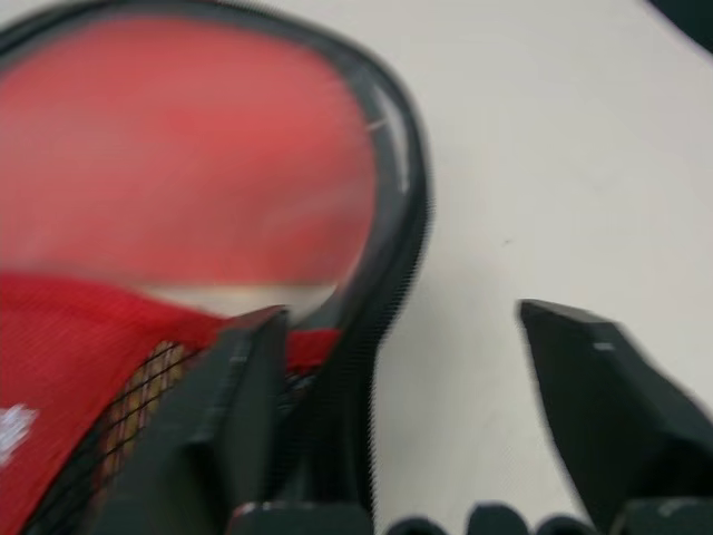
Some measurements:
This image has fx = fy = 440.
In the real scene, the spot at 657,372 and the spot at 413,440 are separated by 9.0 cm, point to point.
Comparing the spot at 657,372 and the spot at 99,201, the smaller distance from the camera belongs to the spot at 657,372.
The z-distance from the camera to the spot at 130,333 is 13.3 cm.
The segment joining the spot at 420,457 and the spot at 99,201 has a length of 14.5 cm.
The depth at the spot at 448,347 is 16.1 cm.
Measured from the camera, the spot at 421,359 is 15.7 cm away.
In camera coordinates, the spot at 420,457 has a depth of 14.3 cm.
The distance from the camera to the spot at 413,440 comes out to 14.5 cm.
